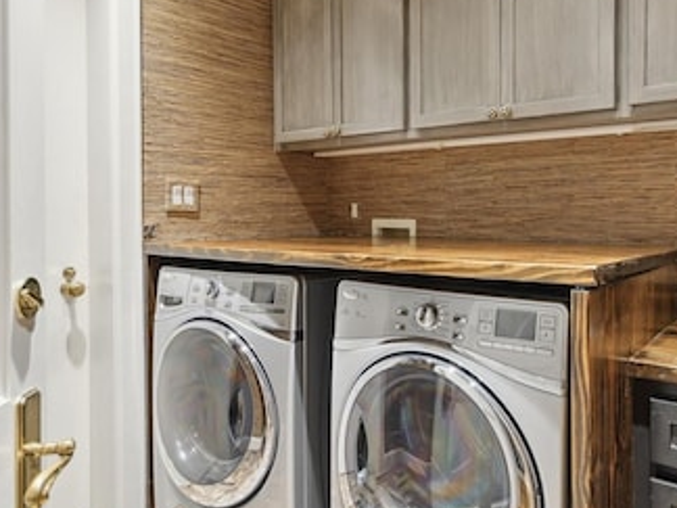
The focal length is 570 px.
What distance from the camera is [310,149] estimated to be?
259cm

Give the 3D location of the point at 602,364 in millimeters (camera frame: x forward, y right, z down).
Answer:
(1167, 576, 242)

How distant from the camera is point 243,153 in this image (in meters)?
2.57

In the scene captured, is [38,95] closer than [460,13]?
Yes

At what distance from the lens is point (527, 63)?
172 cm

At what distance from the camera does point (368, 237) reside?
2.74 meters

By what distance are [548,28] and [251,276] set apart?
3.97 feet

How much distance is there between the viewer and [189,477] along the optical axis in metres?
2.12

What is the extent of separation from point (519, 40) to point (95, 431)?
2.07 meters

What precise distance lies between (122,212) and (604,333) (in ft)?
5.70

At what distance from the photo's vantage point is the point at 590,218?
197 cm

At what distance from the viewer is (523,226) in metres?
2.18

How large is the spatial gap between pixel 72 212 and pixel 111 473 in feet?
3.13

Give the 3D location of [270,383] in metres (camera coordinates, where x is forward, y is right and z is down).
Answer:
(1.78, -0.18, 0.37)

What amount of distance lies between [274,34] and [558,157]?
139 cm

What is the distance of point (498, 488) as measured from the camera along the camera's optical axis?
4.24ft

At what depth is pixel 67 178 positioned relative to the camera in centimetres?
229

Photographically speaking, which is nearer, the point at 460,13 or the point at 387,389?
the point at 387,389

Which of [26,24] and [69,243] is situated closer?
[26,24]

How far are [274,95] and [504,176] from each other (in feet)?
3.63

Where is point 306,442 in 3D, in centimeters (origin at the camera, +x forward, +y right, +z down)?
(177, -8, 55)

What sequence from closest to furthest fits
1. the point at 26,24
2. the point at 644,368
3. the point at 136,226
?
the point at 26,24, the point at 644,368, the point at 136,226

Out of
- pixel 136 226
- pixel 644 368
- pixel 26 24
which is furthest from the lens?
pixel 136 226
